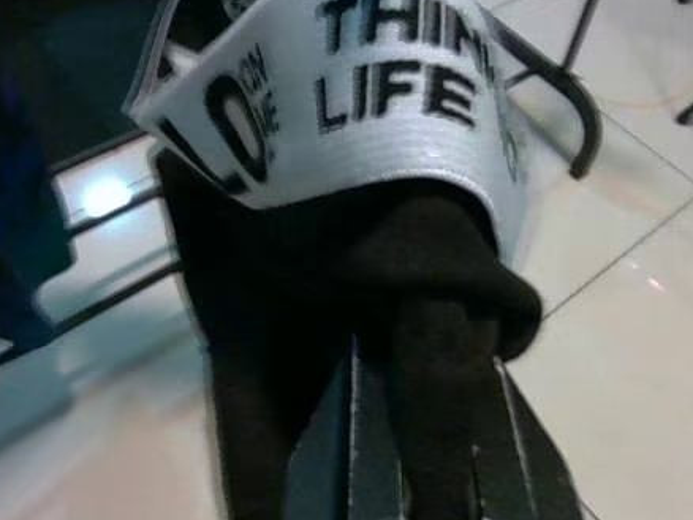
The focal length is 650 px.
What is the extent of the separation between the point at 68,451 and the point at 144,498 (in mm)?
119

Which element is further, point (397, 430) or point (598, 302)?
point (598, 302)

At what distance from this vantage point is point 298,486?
73 millimetres

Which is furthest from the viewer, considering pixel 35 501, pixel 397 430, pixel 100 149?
pixel 100 149

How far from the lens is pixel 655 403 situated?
878mm

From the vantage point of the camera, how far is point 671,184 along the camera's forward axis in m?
1.097

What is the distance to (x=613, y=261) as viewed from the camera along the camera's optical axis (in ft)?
3.297

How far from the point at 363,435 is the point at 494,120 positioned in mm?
45

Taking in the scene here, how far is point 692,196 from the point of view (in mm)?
1085

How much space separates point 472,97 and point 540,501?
0.164 feet

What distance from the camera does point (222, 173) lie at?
0.116 metres

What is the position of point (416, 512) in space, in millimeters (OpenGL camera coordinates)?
(7, -26, -67)

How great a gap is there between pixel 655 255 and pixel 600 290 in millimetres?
126

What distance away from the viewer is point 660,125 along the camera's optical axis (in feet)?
3.855

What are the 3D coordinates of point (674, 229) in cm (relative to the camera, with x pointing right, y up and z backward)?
(54.3, 5.0, -104.3)

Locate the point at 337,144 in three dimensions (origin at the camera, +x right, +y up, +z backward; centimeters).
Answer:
(-0.1, 1.6, -8.7)

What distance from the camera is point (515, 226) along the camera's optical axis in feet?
0.289

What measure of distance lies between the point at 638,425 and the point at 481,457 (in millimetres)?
900

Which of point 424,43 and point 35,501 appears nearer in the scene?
point 424,43

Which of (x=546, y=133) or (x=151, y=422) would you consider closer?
(x=151, y=422)

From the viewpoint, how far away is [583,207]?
3.494ft

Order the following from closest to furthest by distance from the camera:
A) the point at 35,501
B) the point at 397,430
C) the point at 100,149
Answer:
the point at 397,430 < the point at 35,501 < the point at 100,149
